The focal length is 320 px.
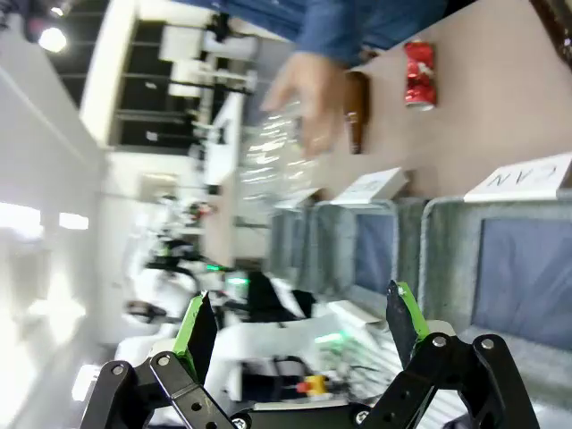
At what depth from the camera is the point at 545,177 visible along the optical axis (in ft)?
0.88

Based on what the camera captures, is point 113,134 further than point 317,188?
Yes

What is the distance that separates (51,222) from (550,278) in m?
3.90

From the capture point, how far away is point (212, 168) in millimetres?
2479

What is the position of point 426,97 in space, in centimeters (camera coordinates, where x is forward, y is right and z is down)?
(49.9, 24.1, -21.1)

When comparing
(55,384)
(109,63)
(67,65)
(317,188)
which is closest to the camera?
(317,188)

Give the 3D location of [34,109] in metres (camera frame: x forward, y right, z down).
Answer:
(2.227, -2.314, -1.021)

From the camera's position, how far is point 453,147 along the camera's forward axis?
48.3 centimetres

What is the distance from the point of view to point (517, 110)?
363mm

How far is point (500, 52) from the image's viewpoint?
0.37 m

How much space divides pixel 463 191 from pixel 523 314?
21.4cm

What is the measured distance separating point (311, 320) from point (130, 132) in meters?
5.39

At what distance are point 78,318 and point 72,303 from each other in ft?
0.96

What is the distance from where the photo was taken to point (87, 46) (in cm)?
427.0

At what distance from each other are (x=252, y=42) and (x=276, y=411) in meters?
5.19

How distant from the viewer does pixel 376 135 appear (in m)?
0.68

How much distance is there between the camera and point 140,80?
5.22 meters

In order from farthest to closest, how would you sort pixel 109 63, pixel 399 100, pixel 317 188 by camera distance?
pixel 109 63
pixel 317 188
pixel 399 100

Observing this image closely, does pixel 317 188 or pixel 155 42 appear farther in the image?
pixel 155 42

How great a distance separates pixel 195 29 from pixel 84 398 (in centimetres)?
619.7

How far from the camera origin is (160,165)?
17.663 ft

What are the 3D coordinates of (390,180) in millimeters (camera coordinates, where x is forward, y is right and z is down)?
(550, 181, -71)

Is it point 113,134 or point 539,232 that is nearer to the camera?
point 539,232
